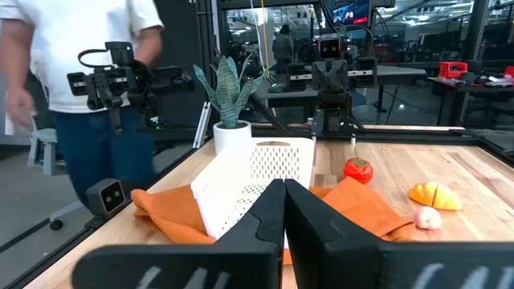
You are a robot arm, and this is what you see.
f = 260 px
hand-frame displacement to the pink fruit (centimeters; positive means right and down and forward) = [22.2, 16.7, 20.9]
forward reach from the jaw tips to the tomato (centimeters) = 33.4
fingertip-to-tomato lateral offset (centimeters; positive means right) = 16.3
